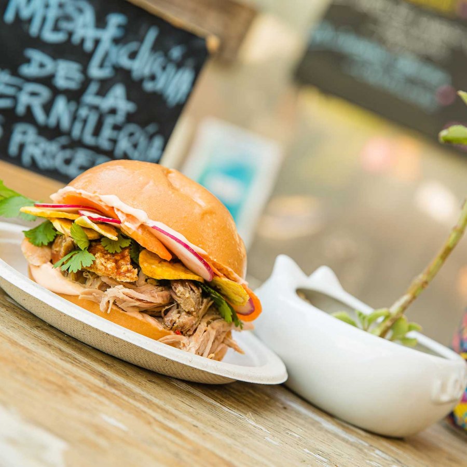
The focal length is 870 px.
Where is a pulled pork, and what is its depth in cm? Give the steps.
Location: (151, 300)
Edges: (53, 246), (241, 350)
Size in pixels = sqrt((241 - 53)**2 + (350 - 246)**2) = 215 px
Real size ~ 12.5 cm
Depth = focal length * real size / size in pixels = 870 * 12.5 / 215 = 50.6 cm
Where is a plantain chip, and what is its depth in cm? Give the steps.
Location: (164, 268)
Edges: (139, 260), (203, 281)
Size in pixels = sqrt((203 - 139)**2 + (281 - 260)**2) = 67 px
Real size ~ 3.8 cm
Depth = focal length * real size / size in pixels = 870 * 3.8 / 67 = 49.3 cm
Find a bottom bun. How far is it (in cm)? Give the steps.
Location: (121, 317)
Edges: (29, 277), (173, 334)
Size in pixels = sqrt((173 - 29)**2 + (334 - 277)**2) = 155 px
Real size ~ 8.9 cm
Depth = focal length * real size / size in pixels = 870 * 8.9 / 155 = 50.0 cm
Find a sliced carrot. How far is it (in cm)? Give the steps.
Location: (135, 235)
Edges: (67, 193), (170, 255)
Size in pixels = sqrt((170 - 67)**2 + (255 - 193)**2) = 120 px
Real size ~ 6.8 cm
Depth = focal length * real size / size in pixels = 870 * 6.8 / 120 = 49.3 cm
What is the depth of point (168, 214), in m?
0.510
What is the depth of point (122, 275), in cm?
49.0
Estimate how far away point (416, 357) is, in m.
0.558
